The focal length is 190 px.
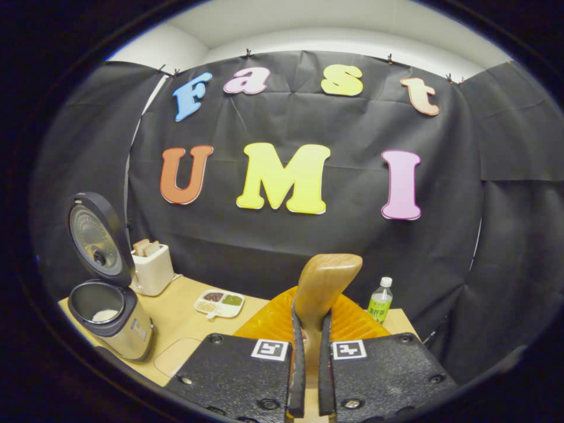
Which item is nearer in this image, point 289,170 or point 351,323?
point 351,323

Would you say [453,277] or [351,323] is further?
[453,277]

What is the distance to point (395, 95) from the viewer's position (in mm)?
615

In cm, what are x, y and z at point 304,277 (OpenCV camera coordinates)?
(1.2, 4.2, 9.9)

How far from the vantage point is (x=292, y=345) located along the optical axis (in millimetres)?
68

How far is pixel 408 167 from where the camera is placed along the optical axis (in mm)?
594

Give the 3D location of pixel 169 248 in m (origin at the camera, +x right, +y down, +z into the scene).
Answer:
(-0.581, 0.205, 0.810)

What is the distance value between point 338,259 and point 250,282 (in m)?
0.750

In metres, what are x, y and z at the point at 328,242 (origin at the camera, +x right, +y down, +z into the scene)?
(0.177, 0.137, 0.689)

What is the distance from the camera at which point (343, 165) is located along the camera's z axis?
686 mm

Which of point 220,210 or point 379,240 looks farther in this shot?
point 220,210

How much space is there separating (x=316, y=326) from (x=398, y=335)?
0.176 feet

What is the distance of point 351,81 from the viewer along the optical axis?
0.674 metres

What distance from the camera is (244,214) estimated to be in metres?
0.757

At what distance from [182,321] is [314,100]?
1096 mm

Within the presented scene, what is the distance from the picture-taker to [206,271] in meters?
0.786

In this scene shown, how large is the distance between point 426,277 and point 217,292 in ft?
2.862

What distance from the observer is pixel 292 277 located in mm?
716

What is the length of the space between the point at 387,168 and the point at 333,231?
1.181 feet

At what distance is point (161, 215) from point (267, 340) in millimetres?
974

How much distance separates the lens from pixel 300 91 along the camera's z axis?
72.2 cm
